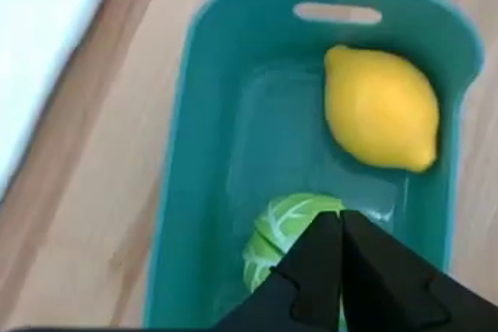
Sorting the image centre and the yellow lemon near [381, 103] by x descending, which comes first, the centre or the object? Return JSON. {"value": "the object"}
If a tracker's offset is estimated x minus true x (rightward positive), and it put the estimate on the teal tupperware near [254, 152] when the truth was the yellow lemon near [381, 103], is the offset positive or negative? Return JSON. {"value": "negative"}
